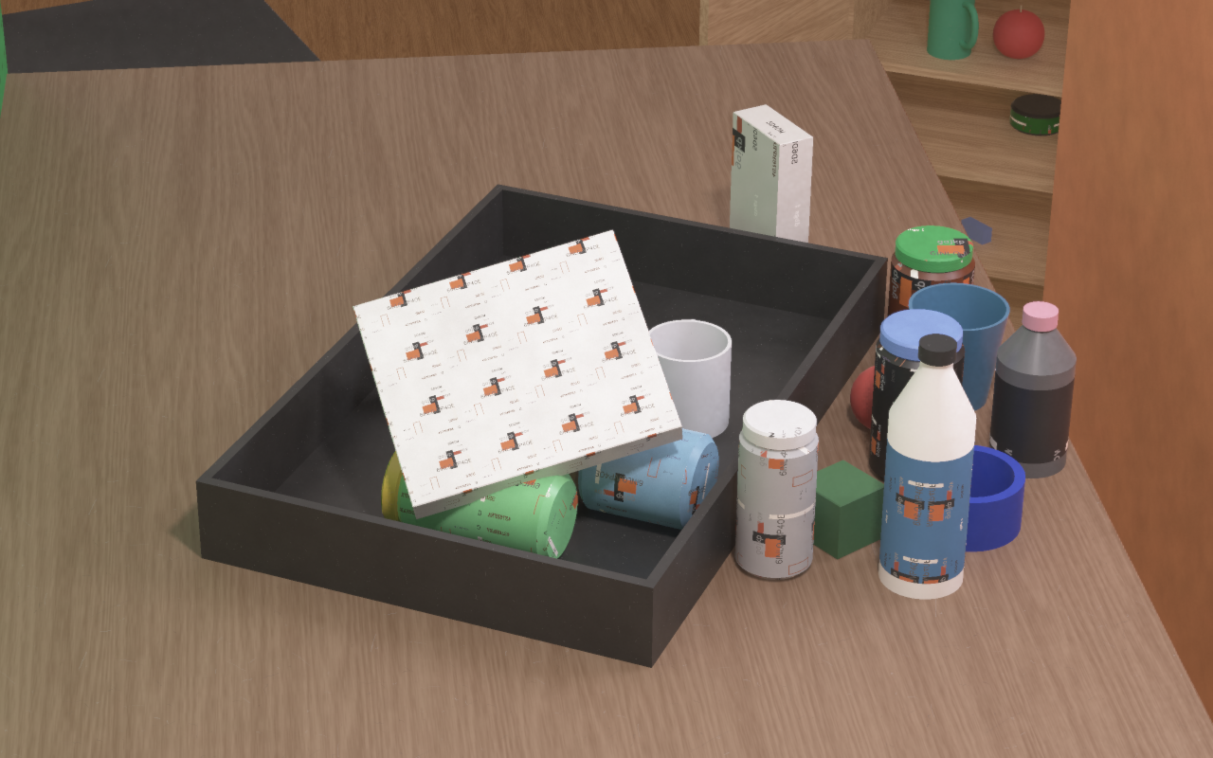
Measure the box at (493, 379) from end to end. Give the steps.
Physical size ≈ 22.6 cm
Opposite edges: (385, 412), (648, 333)
Size in pixels = √((648 − 385)² + (412 − 333)²) = 275 px
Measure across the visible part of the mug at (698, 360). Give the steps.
Physical size ≈ 10.5 cm
Opposite edges: (684, 320), (723, 430)
Size in pixels = √((723 − 684)² + (430 − 320)²) = 117 px
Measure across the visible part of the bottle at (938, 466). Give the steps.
Physical size ≈ 6.7 cm
Opposite edges: (886, 463), (971, 469)
Size in pixels = √((971 − 886)² + (469 − 463)²) = 85 px
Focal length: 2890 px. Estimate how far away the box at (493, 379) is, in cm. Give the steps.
Depth = focal length × physical size ÷ size in pixels = 2890 × 22.6 ÷ 275 = 237.5 cm
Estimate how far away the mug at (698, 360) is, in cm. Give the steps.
Depth = focal length × physical size ÷ size in pixels = 2890 × 10.5 ÷ 117 = 259.4 cm
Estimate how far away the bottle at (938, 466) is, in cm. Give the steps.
Depth = focal length × physical size ÷ size in pixels = 2890 × 6.7 ÷ 85 = 227.8 cm
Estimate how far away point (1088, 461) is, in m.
3.397
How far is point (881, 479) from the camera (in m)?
2.507
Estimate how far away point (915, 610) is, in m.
2.333
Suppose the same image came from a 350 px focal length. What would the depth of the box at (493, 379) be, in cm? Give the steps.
Depth = focal length × physical size ÷ size in pixels = 350 × 22.6 ÷ 275 = 28.8 cm
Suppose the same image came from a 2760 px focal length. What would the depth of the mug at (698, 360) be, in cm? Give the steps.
Depth = focal length × physical size ÷ size in pixels = 2760 × 10.5 ÷ 117 = 247.7 cm
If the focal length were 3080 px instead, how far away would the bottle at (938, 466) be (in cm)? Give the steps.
Depth = focal length × physical size ÷ size in pixels = 3080 × 6.7 ÷ 85 = 242.8 cm
